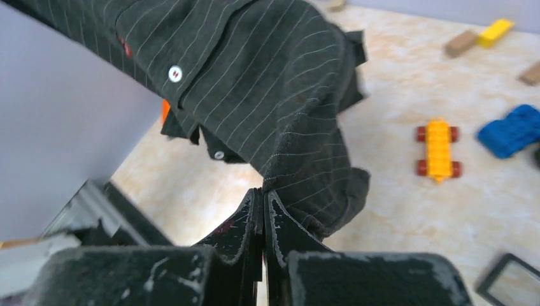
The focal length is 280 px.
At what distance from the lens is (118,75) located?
2.241 feet

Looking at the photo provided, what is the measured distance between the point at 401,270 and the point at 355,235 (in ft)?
1.502

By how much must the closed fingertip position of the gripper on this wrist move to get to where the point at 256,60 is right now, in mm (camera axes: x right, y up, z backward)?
(-6, 90, -54)

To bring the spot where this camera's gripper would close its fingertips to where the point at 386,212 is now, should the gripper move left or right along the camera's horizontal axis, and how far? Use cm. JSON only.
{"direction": "right", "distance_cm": 19.7}

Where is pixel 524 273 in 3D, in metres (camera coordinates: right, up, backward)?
(0.340, -0.158, -0.365)

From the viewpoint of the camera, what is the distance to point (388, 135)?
51.0 cm

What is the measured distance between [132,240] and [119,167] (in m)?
0.215

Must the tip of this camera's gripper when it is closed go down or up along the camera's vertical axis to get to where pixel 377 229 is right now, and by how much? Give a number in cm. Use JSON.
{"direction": "down", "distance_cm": 10.1}

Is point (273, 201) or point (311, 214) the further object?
point (311, 214)

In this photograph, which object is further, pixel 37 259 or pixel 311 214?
pixel 37 259

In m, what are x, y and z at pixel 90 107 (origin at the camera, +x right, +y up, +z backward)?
(-0.437, 0.115, -0.662)

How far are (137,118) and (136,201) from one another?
0.253 meters

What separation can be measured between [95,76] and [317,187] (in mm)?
671

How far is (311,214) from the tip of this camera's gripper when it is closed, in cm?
4.7

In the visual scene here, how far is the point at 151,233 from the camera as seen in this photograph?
1.938 ft

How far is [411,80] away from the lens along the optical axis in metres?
0.542

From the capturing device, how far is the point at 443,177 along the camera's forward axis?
0.429 meters

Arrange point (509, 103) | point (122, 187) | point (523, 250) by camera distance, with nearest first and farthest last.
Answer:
1. point (523, 250)
2. point (509, 103)
3. point (122, 187)

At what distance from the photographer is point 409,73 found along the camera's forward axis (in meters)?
0.550

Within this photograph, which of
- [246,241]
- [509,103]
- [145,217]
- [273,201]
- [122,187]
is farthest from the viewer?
[122,187]

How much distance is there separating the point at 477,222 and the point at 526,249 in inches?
2.39

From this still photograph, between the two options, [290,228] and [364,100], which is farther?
[364,100]

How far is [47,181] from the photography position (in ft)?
2.156

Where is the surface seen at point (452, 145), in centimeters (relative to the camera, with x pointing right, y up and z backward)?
(31.0, 1.7, -46.5)

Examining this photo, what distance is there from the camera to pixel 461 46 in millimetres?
515

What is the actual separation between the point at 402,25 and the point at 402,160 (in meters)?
0.329

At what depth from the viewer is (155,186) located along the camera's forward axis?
25.29 inches
